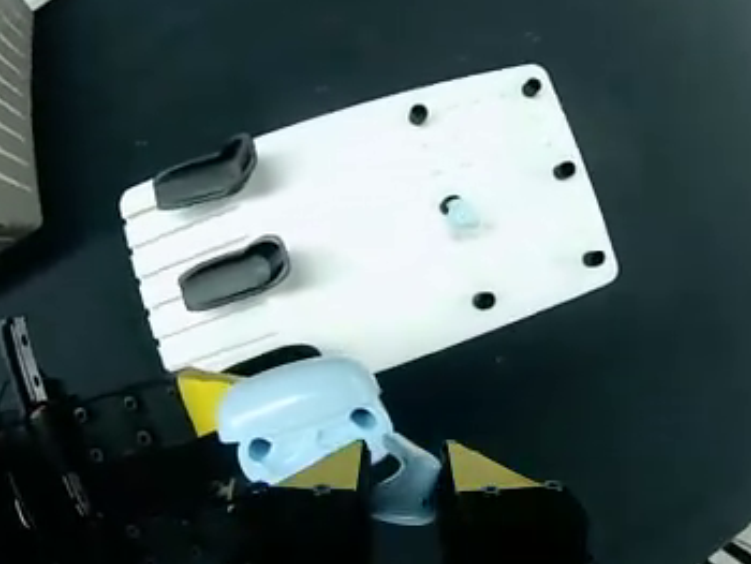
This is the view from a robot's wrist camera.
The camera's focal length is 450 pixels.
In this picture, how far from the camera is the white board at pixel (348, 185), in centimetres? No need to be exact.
27 centimetres from the camera.
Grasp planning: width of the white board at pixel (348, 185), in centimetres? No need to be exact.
Roughly 16 centimetres.
